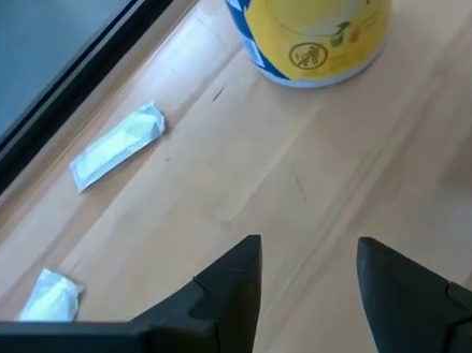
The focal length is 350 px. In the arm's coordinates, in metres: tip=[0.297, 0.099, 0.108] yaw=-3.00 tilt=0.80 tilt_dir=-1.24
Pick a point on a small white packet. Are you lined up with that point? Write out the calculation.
Small white packet: pixel (52, 305)
Where the gripper would land if it went straight down: (335, 302)
Gap right in the image ≈ -0.198 m
Gap up in the image ≈ 0.003 m
Image right, in the arm's axes = (cos(yaw), sin(yaw)) = (cos(-3.00), sin(-3.00)) = (-0.990, -0.141)
Image up, in the arm's axes = (-sin(yaw), cos(yaw)) = (0.141, -0.990)
Move = gap right × image right + gap up × image up = -0.198 × (-0.990, -0.141) + 0.003 × (0.141, -0.990) = (0.196, 0.025) m
New position = tip + move = (0.297, 0.099) + (0.196, 0.025) = (0.493, 0.124) m
Length of the move = √(0.196² + 0.025²) = 0.198 m
Lined up (within 0.02 m)? 0.198 ≥ 0.02, so no
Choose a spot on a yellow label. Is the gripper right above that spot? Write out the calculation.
Yellow label: pixel (317, 35)
Where the gripper would land if it went straight down: (335, 302)
Gap right in the image ≈ 0.003 m
Gap up in the image ≈ 0.139 m
Image right, in the arm's axes = (cos(yaw), sin(yaw)) = (cos(-3.00), sin(-3.00)) = (-0.990, -0.141)
Image up, in the arm's axes = (-sin(yaw), cos(yaw)) = (0.141, -0.990)
Move = gap right × image right + gap up × image up = 0.003 × (-0.990, -0.141) + 0.139 × (0.141, -0.990) = (0.017, -0.138) m
New position = tip + move = (0.297, 0.099) + (0.017, -0.138) = (0.314, -0.039) m
Length of the move = √(0.017² + (-0.138)²) = 0.139 m
Lined up (within 0.02 m)? 0.139 ≥ 0.02, so no
